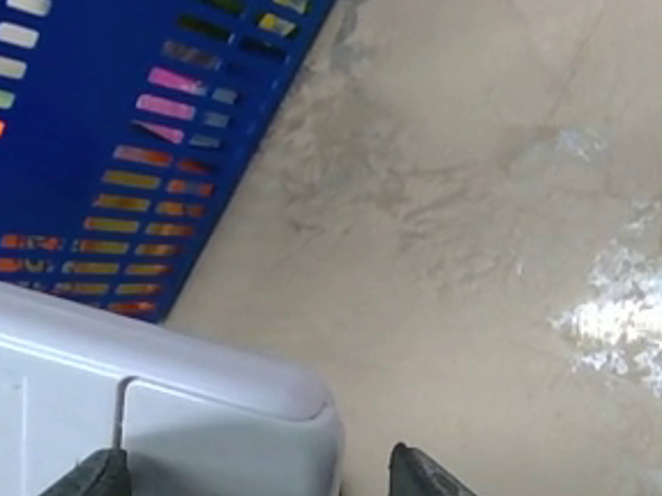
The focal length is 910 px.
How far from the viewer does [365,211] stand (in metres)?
0.482

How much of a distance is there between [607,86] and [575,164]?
3.3cm

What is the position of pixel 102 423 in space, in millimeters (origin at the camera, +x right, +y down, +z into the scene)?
(-37, 28, 142)

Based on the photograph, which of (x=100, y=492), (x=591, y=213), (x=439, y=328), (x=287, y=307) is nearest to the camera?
(x=100, y=492)

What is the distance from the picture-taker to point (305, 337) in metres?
0.500

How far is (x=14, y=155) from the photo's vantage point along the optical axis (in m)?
0.454

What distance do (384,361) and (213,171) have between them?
0.166 m

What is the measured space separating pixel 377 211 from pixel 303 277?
0.062 meters

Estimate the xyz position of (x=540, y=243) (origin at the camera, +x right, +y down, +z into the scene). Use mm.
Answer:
(90, -1, 402)

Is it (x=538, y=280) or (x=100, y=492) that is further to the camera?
(x=538, y=280)

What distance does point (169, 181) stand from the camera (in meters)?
0.527

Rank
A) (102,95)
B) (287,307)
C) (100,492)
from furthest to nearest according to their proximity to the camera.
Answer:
1. (287,307)
2. (102,95)
3. (100,492)

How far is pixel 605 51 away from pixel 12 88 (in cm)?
26.6

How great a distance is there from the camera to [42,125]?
453mm

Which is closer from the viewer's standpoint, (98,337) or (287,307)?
(98,337)

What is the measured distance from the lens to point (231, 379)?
0.139 metres

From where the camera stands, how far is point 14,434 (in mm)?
147

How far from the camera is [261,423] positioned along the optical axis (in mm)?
136

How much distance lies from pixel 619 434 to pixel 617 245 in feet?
0.248

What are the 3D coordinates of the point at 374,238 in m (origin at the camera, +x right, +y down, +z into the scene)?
(0.022, -0.004, 0.473)

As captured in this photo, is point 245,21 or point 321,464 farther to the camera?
point 245,21

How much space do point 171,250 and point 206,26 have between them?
14.4 cm

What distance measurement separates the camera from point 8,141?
447mm
